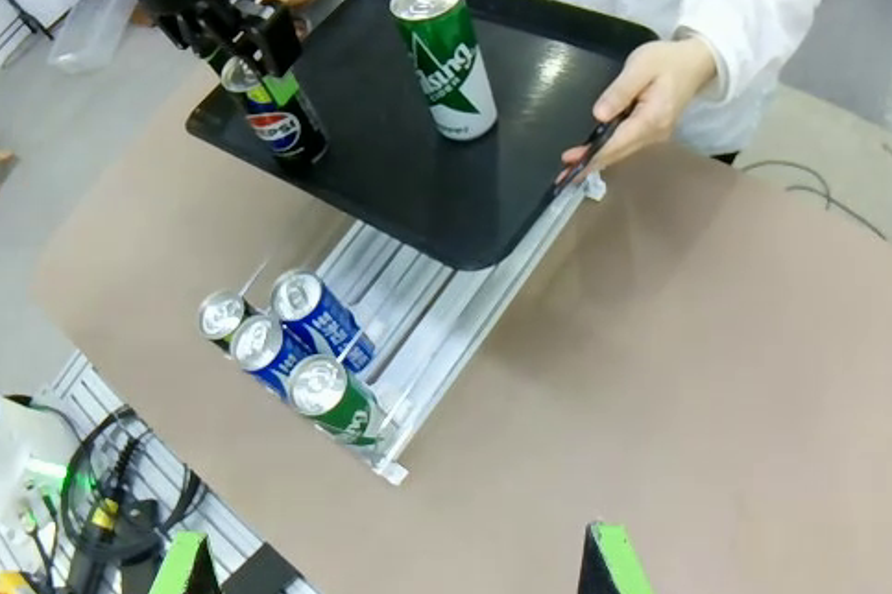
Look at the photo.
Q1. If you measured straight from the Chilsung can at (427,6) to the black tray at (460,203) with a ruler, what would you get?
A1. Roughly 15.7 cm in a straight line.

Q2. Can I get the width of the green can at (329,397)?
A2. Approximately 5.0 cm.

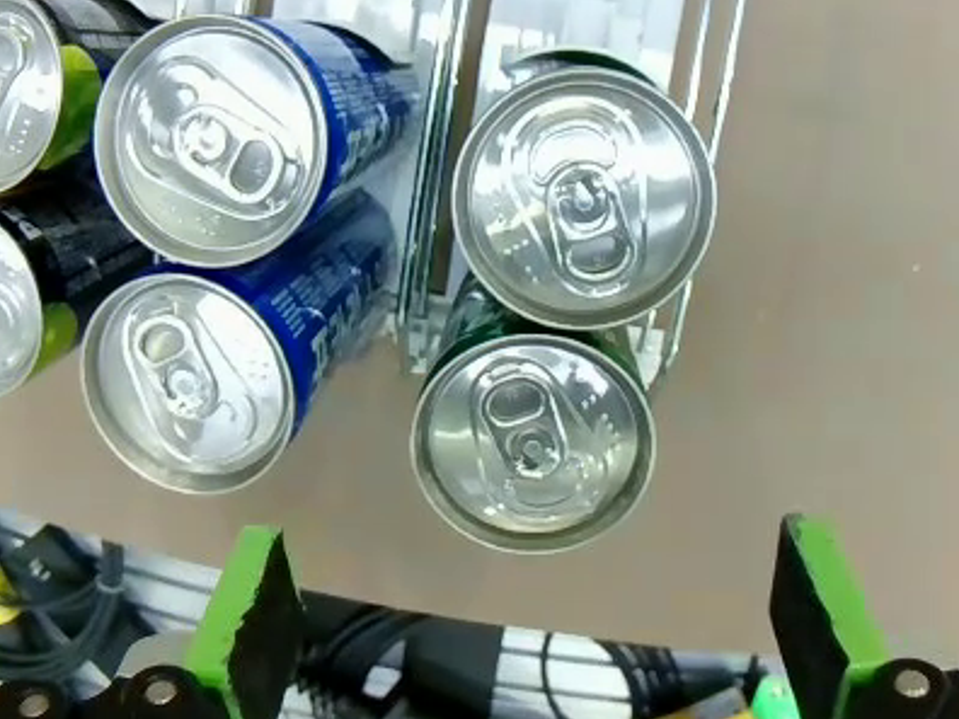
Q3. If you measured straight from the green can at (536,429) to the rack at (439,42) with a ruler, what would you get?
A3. Roughly 16.0 cm in a straight line.

